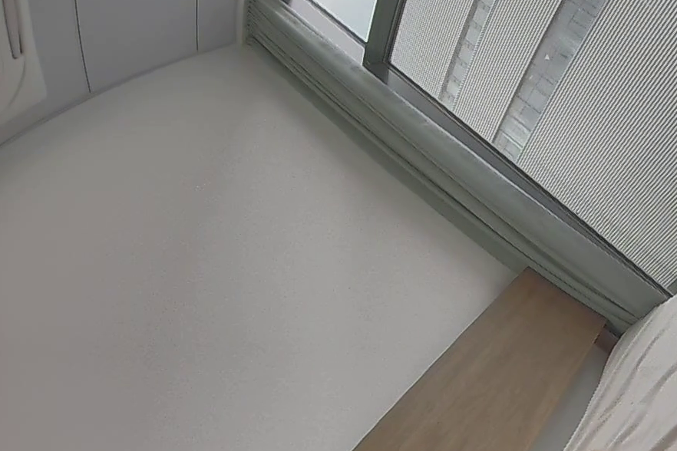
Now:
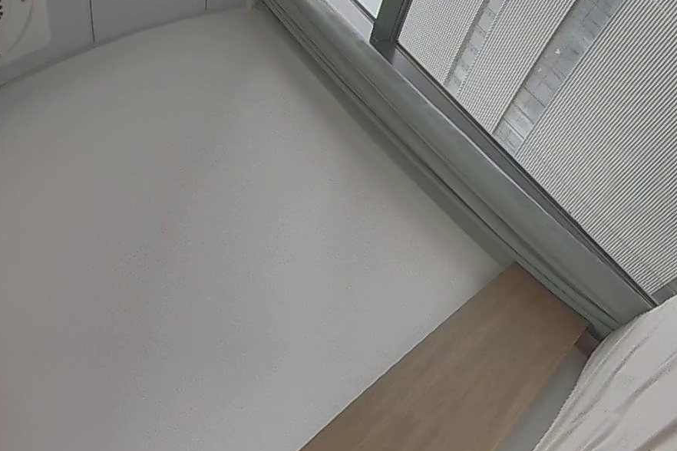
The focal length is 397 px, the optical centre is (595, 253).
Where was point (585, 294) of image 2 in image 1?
[600, 292]
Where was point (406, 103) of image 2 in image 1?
[405, 122]
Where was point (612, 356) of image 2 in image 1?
[632, 349]
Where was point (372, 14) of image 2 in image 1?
[362, 38]
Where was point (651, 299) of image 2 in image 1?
[666, 290]
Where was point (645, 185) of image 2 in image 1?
[648, 178]
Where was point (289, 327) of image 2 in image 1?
[313, 351]
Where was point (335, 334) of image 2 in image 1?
[358, 354]
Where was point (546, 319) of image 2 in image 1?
[563, 320]
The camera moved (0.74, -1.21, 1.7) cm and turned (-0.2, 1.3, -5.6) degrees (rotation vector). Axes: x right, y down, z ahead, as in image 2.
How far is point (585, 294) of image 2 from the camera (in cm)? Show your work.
Match in image 1: (600, 292)
Lens distortion: small
Without the rotation = (600, 292) rotated by (0.2, -1.3, 5.6) degrees = (587, 290)
Disparity in y = 290 - 294 = -4 px, too small to triangulate
Depth ≈ 147.4 cm
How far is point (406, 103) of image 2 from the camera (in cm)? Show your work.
Match in image 1: (405, 122)
Lens distortion: too large to triangulate
Depth ≈ 137.9 cm
